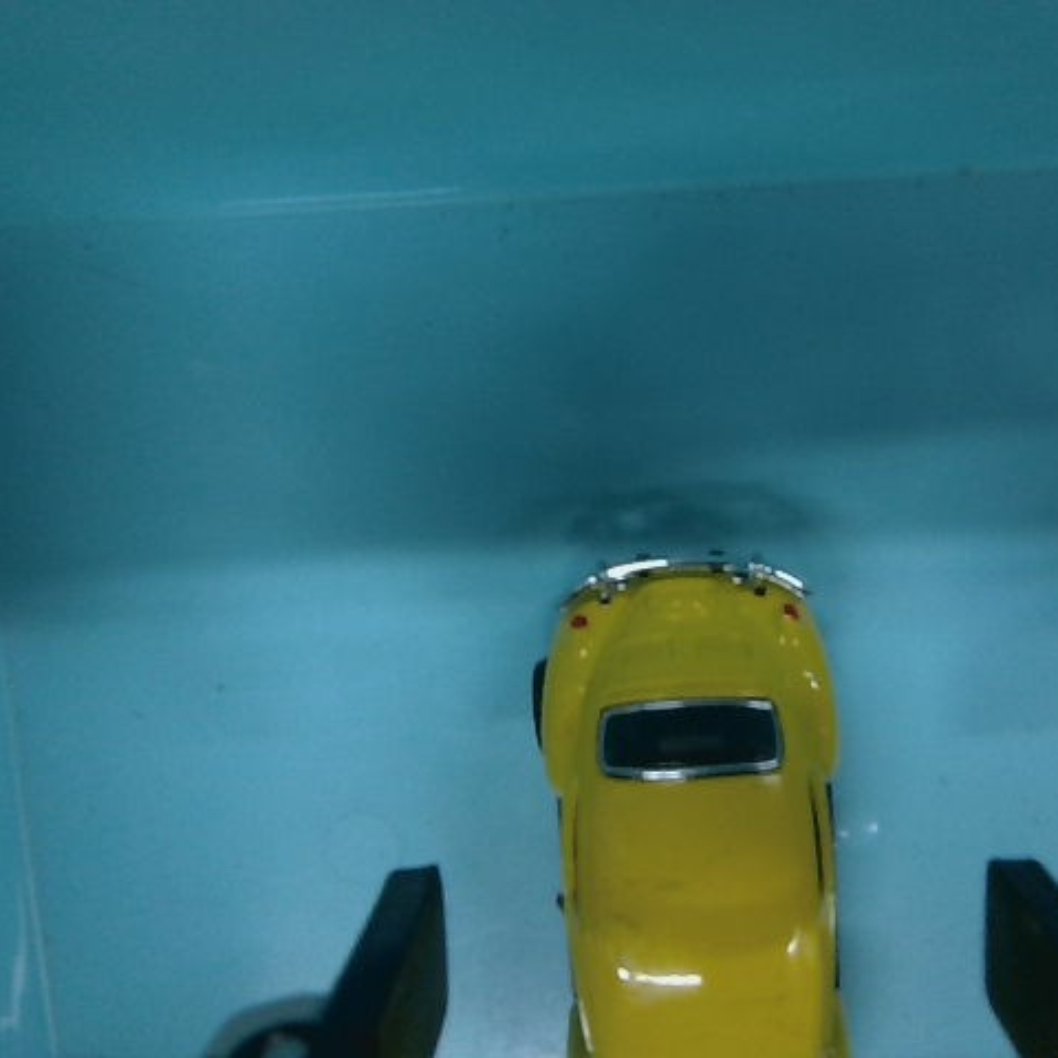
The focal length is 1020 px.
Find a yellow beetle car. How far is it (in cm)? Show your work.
Pixel: (682, 688)
Opposite edges: (559, 814), (832, 804)
Apparent size = √((832 − 559)² + (814 − 804)²) = 273 px
True size ≈ 3.9 cm
Depth = focal length × true size ÷ apparent size = 1020 × 3.9 ÷ 273 = 14.6 cm
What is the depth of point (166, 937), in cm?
18.5
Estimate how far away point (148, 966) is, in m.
0.19
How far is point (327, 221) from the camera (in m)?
0.17
